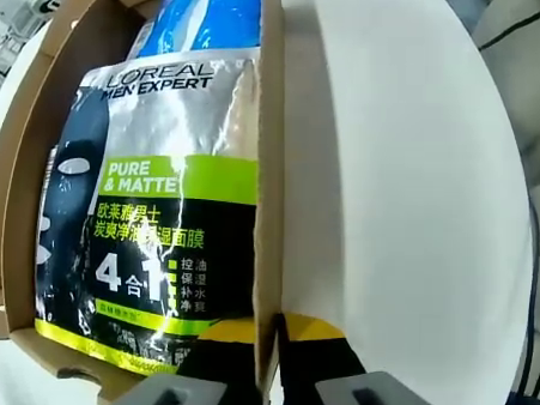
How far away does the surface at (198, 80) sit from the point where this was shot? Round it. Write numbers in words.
ten centimetres
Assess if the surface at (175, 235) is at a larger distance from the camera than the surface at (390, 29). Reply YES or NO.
NO
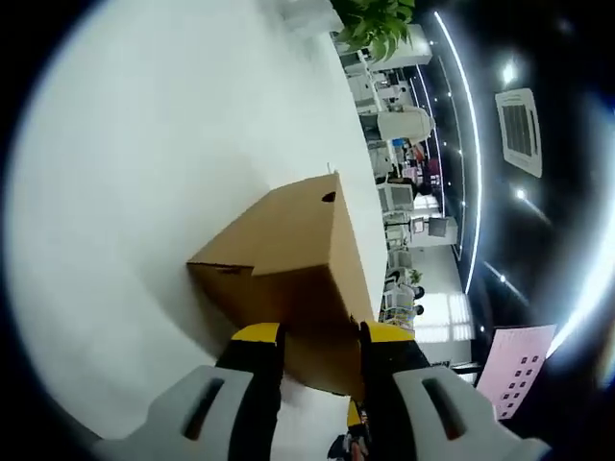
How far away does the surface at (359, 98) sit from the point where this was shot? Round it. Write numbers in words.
two hundred forty-five centimetres
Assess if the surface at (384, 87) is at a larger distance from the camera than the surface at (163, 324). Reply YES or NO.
YES
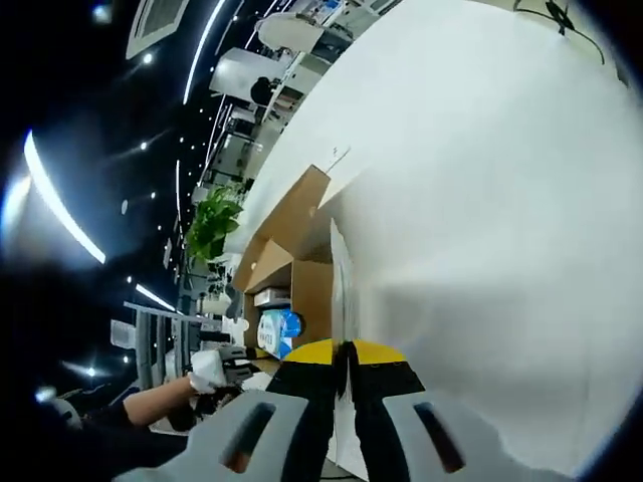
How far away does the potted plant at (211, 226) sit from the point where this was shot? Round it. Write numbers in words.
seventy-four centimetres
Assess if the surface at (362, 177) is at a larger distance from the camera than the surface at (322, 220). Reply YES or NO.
NO
